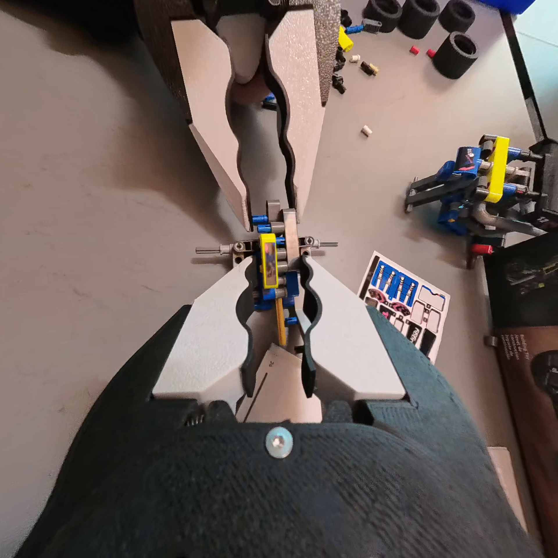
What is the distance between the camera and the yellow rod at (280,323)? -> It's roughly 154 mm from the lens.
Would you say the yellow beam at (268,261) or the spot at pixel (479,226) is farther from the camera? -> The spot at pixel (479,226), I'd say.
Which of these two is further from the camera: the spot at pixel (421,73), the spot at pixel (144,201)? -> Probably the spot at pixel (421,73).
Which of these is closer to the viewer: the spot at pixel (398,1) or the spot at pixel (533,270)? -> The spot at pixel (533,270), it seems.
Tell me if the spot at pixel (325,41) is nearer to the camera than 80 mm. -> nope
Where along the depth axis is the spot at pixel (361,204), counting from the camera? -> It's roughly 213 mm from the lens.
What's the as-the-crow-flies distance from the yellow rod at (280,323) to the spot at pixel (479,226)? -> It comes to 204 mm.
